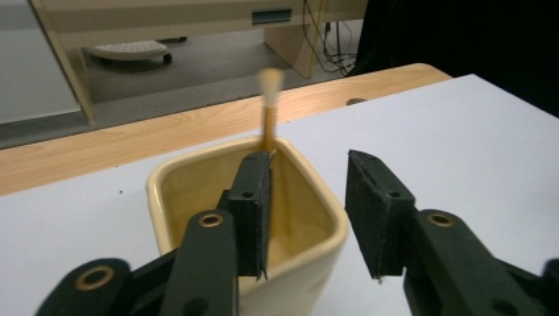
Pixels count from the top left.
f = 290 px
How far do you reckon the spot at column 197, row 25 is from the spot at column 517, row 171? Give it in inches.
Close to 48.9 inches.

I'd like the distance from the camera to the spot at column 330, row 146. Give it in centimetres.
I'd estimate 33.9 centimetres.

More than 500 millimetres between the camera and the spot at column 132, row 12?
Yep.

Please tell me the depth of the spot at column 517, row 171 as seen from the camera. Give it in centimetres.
Maybe 33.5 centimetres.

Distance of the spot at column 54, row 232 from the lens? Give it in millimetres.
Estimated at 232 millimetres.

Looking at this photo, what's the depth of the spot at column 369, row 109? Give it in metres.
It's roughly 0.404 metres from the lens.

